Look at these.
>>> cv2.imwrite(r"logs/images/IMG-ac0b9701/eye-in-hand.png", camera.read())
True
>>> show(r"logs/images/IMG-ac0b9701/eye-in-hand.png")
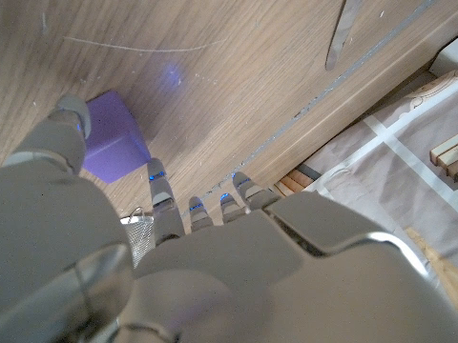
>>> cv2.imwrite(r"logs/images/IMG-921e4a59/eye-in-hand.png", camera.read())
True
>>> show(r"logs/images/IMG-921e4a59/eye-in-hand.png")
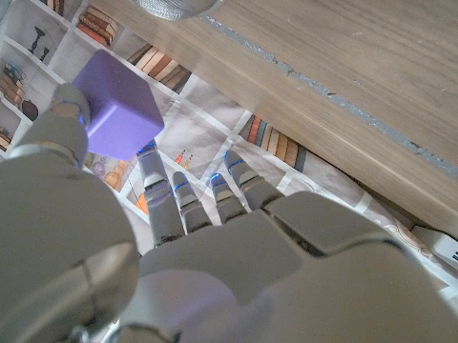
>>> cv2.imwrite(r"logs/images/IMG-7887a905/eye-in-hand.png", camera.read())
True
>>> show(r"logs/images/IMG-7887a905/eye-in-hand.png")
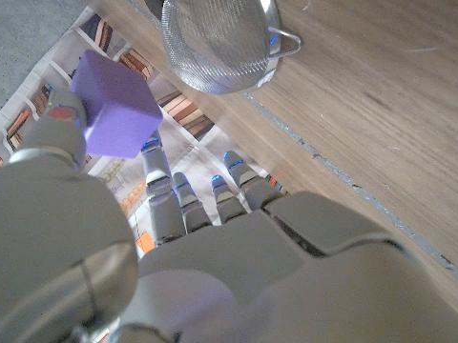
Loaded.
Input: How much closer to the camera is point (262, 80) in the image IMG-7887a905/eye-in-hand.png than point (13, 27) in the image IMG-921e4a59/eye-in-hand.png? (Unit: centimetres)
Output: 38.8
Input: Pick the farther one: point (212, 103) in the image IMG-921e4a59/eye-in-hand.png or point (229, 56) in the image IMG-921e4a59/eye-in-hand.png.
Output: point (212, 103) in the image IMG-921e4a59/eye-in-hand.png
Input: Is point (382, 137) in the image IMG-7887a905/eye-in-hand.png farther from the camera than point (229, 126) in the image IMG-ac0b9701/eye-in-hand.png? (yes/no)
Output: no
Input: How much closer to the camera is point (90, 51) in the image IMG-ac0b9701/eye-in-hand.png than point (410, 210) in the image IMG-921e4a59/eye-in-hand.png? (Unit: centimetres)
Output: 37.8
